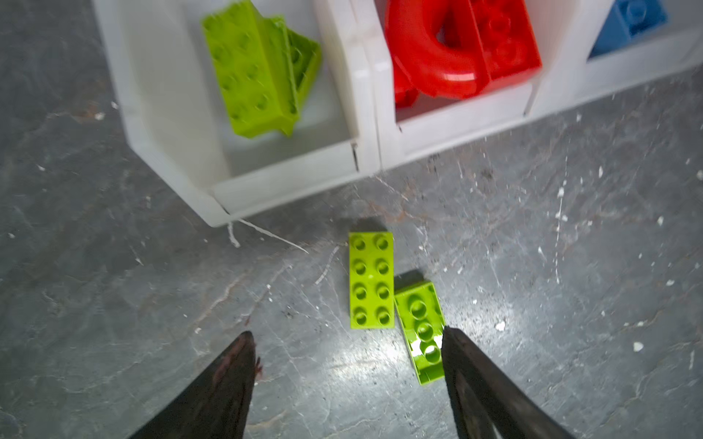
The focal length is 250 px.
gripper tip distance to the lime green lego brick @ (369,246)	8.6 cm
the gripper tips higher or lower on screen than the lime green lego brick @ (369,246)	lower
